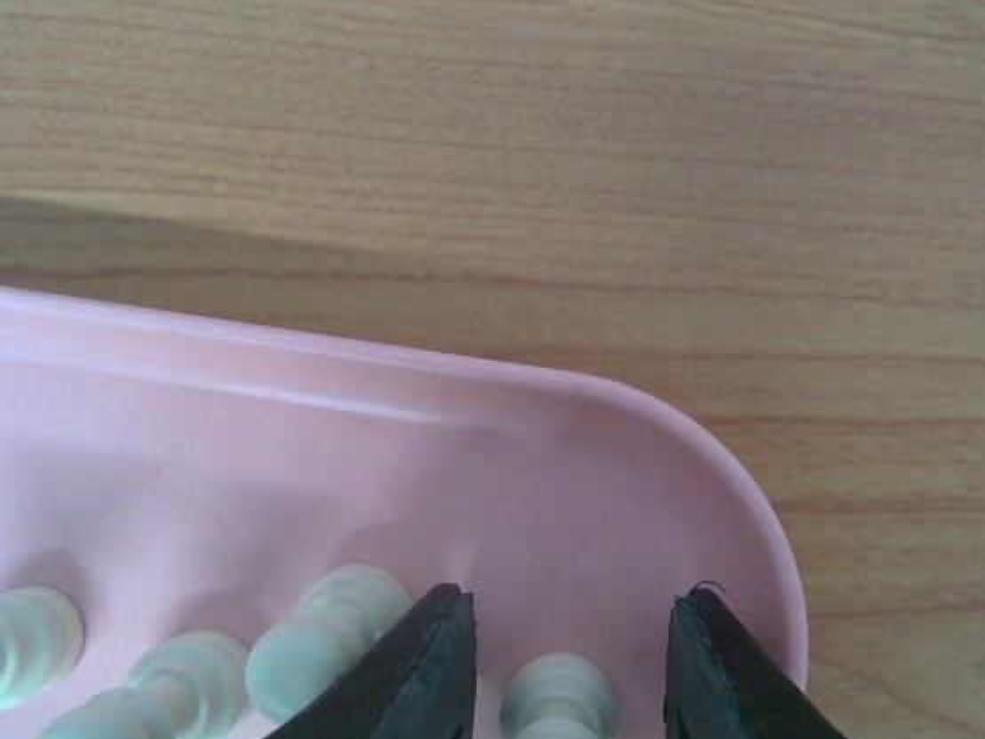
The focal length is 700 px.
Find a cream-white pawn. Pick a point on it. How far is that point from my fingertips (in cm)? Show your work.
Where the fingertips would meet: at (577, 627), depth: about 9.5 cm
Cream-white pawn: at (41, 626), depth: about 9.4 cm
Ahead = object depth - fingertip depth = 9.4 - 9.5 = -0.1 cm
Right of the fingertips: about -7.3 cm
Down from the fingertips: about 0.0 cm
Total distance = sqrt(ahead^2 + right^2 + down^2) = sqrt((-0.1)^2 + (-7.3)^2 + 0.0^2) = 7.3 cm
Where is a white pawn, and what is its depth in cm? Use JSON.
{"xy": [349, 608], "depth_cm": 8.6}
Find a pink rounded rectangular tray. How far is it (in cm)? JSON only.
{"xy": [196, 466], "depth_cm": 10.1}
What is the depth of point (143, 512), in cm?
10.1
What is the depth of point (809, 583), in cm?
10.1
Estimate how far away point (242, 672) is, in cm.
9.5
